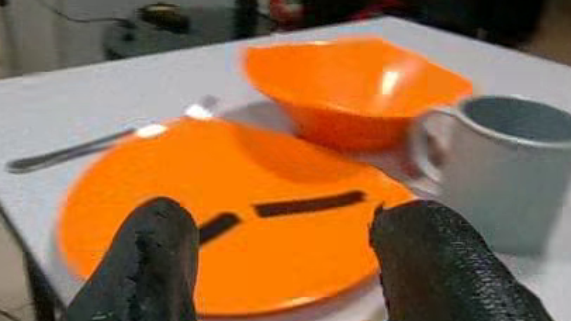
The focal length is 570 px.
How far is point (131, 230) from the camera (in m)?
0.08
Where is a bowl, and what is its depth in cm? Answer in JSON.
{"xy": [352, 93], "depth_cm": 52.7}
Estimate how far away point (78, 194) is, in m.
0.38
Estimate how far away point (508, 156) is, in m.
0.33
